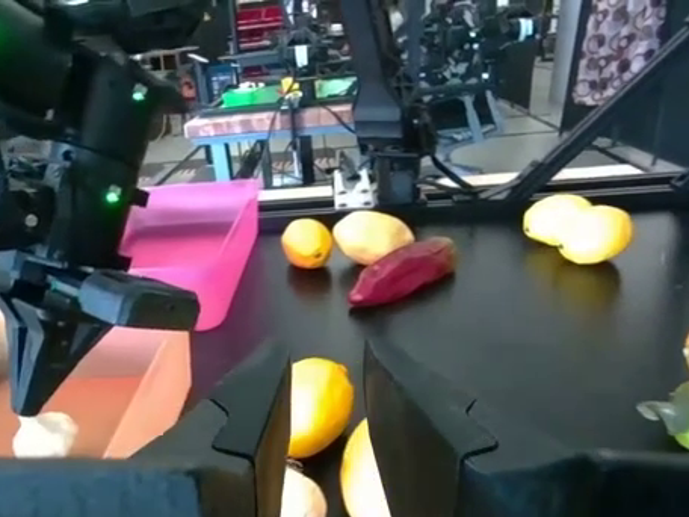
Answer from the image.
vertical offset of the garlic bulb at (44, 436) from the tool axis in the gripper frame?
Move 13.9 cm down.
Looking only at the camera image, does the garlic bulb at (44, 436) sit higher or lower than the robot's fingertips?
The garlic bulb at (44, 436) is lower in the camera image.
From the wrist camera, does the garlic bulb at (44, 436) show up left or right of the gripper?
Left, no doubt.
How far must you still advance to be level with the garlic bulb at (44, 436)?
About 15.1 cm along the axis.
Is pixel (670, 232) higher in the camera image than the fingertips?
Yes.
